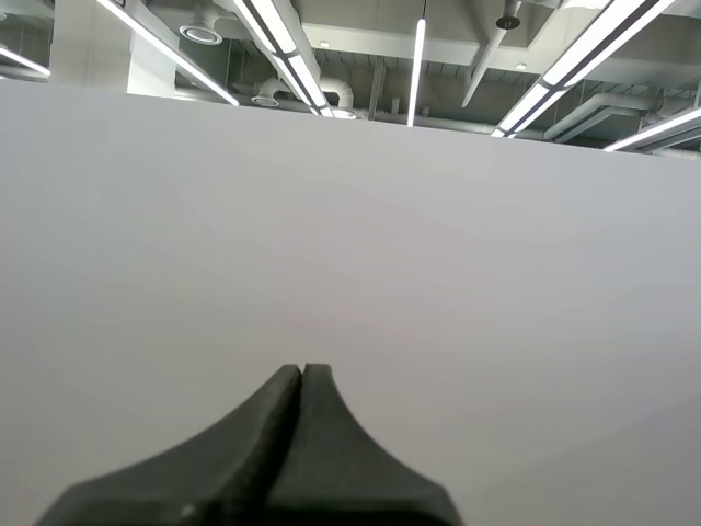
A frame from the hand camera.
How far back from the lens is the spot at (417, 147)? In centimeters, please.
44.9 centimeters.

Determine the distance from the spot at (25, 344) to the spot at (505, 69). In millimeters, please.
4493 millimeters.

